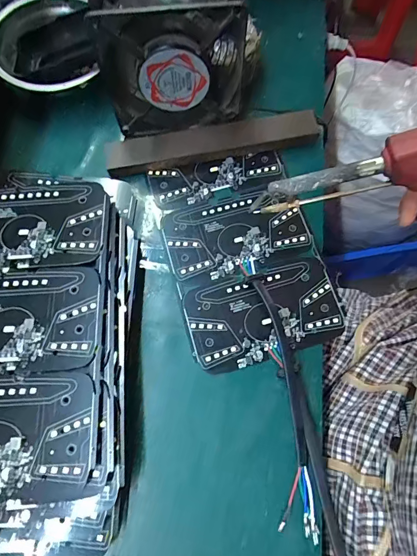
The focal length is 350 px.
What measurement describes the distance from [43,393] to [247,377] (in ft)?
0.50

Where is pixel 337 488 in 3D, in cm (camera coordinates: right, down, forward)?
(11.5, 18.8, 31.0)

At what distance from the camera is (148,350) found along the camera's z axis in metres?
0.30

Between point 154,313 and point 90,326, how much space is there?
6.1 centimetres

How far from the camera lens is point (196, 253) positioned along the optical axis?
320 mm

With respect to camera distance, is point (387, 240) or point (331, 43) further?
point (387, 240)

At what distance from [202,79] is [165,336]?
0.22 metres

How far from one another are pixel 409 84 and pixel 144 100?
72.1 centimetres

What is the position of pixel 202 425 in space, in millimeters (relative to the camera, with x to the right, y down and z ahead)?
(-5, 117, 277)

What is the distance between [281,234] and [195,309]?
0.352 ft

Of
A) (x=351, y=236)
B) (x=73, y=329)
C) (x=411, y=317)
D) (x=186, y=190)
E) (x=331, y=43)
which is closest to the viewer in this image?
(x=73, y=329)

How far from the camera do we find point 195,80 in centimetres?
30.3

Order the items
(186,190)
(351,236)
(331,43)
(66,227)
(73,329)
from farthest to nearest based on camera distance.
(351,236), (331,43), (186,190), (66,227), (73,329)

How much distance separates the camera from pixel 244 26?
25.8 centimetres

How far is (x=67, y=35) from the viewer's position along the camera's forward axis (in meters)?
0.35

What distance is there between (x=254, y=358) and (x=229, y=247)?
10.2 cm

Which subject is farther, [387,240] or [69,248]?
[387,240]

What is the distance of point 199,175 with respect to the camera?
34.7 centimetres

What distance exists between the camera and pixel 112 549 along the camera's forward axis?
0.834 feet

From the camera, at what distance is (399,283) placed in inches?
42.22

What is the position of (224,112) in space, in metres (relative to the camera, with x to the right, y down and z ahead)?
(0.016, -0.161, 0.340)

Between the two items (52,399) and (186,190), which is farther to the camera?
(186,190)

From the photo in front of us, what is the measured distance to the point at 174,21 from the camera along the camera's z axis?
0.29 metres
